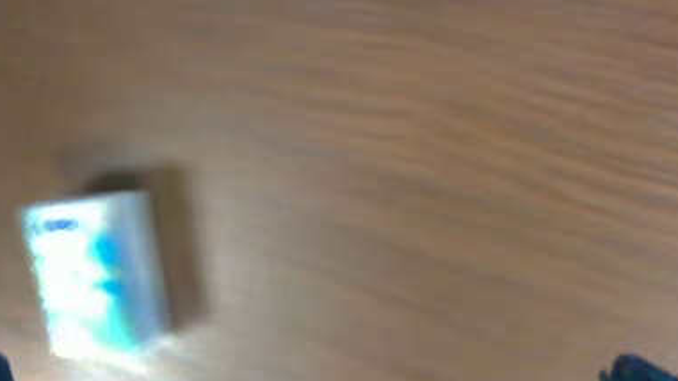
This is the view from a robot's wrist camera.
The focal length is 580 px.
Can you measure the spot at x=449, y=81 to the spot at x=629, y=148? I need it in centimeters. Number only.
5.9
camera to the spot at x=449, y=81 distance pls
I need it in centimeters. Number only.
20.0
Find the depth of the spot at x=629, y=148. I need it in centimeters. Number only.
18.1
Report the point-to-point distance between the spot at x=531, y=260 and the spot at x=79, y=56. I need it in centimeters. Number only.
22.1
